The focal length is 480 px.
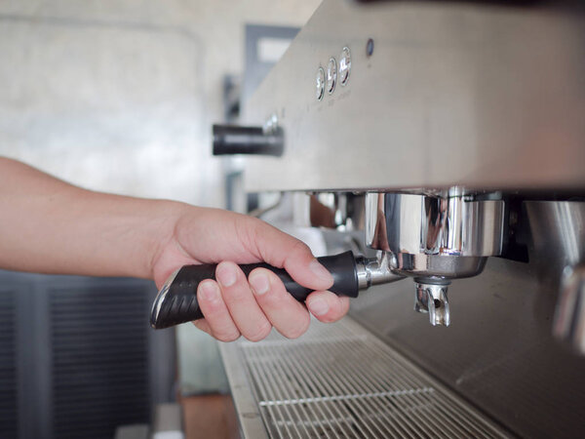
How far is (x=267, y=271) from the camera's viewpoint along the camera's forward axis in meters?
0.45

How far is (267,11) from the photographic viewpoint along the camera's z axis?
6.25 feet

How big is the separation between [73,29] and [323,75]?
5.66ft

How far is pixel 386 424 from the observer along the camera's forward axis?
1.55 feet

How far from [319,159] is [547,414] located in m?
0.30

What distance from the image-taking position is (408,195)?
33cm

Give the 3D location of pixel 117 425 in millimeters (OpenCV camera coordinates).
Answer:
(-626, 737, 1727)

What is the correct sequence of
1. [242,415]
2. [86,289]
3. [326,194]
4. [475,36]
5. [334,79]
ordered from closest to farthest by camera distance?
[475,36], [334,79], [242,415], [326,194], [86,289]

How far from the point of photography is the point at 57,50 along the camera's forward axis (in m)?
1.78

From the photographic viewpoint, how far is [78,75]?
1807mm

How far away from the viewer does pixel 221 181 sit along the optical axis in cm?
192

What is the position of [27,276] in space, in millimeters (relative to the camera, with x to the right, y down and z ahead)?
(-900, 194, 1643)

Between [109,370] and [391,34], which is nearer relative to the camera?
[391,34]

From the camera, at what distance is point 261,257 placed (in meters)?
0.55

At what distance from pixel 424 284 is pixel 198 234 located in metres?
0.31

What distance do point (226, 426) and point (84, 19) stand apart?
165cm

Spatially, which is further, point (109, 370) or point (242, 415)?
point (109, 370)

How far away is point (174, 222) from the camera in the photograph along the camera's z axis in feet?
2.03

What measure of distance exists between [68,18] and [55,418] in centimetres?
143

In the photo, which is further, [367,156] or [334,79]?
[334,79]

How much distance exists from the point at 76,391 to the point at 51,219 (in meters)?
1.28

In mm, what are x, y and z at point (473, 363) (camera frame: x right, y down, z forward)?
(195, 155, 522)

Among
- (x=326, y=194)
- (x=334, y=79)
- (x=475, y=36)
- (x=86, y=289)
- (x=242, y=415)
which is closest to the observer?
(x=475, y=36)
